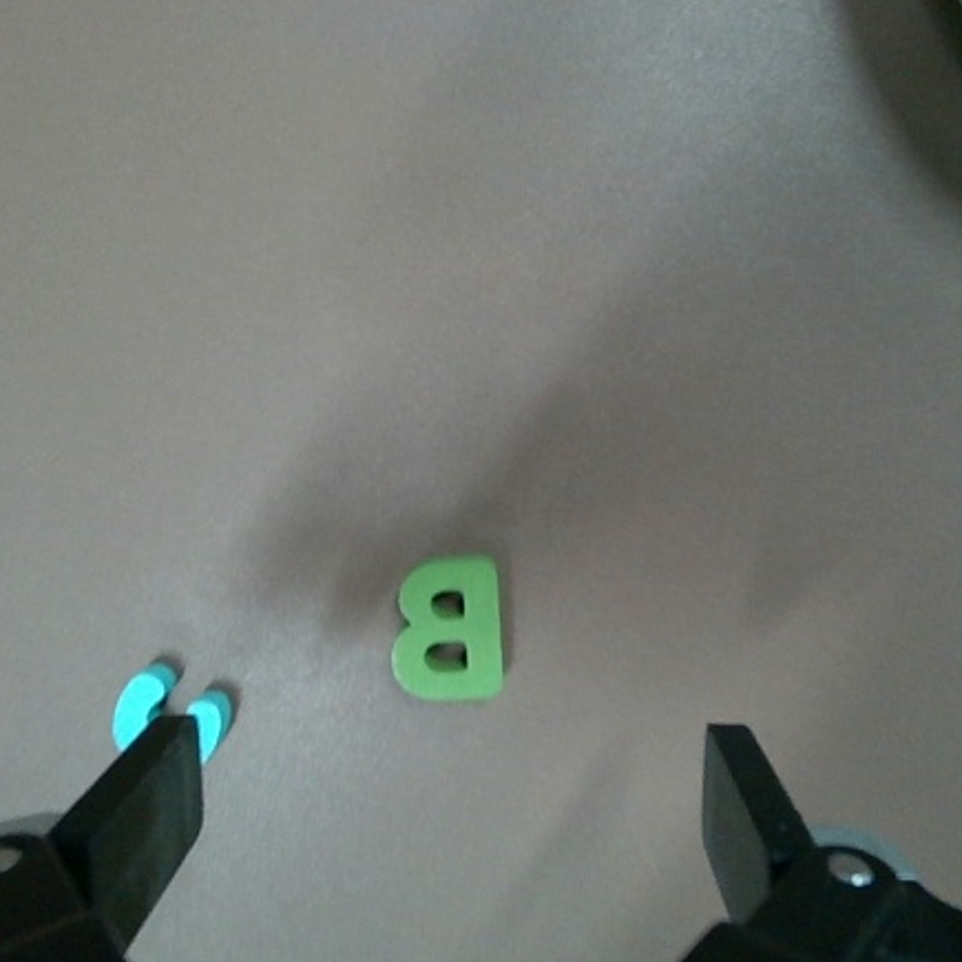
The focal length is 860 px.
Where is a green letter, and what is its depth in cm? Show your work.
Position in the image: (447, 657)
Edges: (442, 557), (449, 701)
Size in the image = sqrt((449 - 442)^2 + (701 - 557)^2) = 144 px
Real size: about 3.2 cm
Distance from the camera = focal length * real size / size in the image = 860 * 3.2 / 144 = 19.1 cm
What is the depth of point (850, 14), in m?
0.191
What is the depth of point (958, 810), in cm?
20.0
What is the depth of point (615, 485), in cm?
19.8
